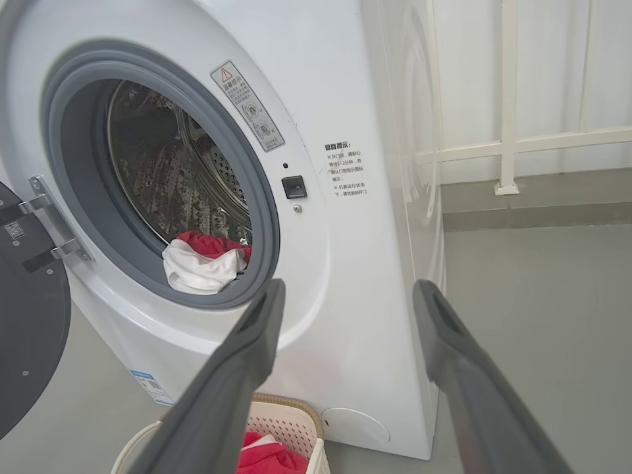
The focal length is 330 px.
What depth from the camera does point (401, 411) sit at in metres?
0.393

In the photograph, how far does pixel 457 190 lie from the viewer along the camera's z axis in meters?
1.020

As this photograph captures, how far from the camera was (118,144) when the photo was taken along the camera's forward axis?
0.492 metres

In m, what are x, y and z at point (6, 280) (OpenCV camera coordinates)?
(-0.401, 0.057, 0.430)

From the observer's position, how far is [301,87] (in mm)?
244

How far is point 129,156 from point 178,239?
0.158 m

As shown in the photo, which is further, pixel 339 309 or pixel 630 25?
pixel 630 25

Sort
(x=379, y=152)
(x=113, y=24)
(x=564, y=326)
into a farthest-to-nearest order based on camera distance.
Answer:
(x=564, y=326) → (x=113, y=24) → (x=379, y=152)

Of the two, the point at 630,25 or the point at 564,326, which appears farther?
the point at 630,25

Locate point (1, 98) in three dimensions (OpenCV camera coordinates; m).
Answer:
(-0.372, -0.164, 0.387)

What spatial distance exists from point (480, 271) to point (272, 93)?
742 millimetres

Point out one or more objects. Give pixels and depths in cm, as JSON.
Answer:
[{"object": "white railing", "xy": [576, 139], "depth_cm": 83.0}]

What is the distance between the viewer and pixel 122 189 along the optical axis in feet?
1.662

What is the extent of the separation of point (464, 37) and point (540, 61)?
0.682 ft

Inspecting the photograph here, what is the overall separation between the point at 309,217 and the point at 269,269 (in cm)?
9.4

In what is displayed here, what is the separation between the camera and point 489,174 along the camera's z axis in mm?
976

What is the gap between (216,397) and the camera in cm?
6.4

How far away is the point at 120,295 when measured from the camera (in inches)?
20.65
